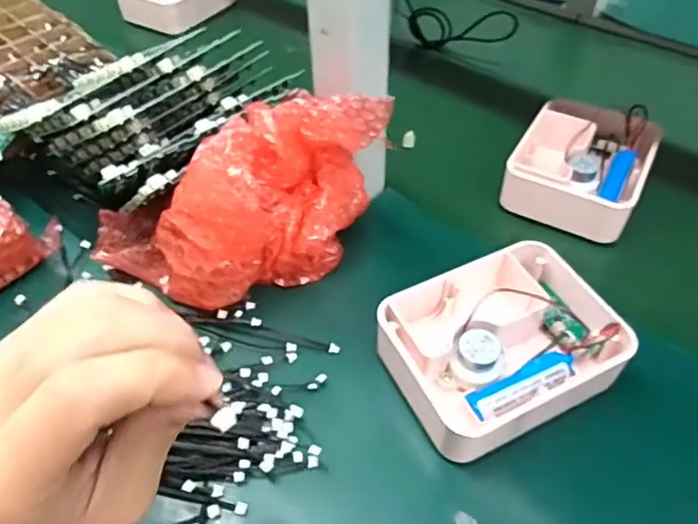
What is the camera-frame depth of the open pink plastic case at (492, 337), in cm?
35.7
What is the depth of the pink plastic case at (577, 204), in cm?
48.4
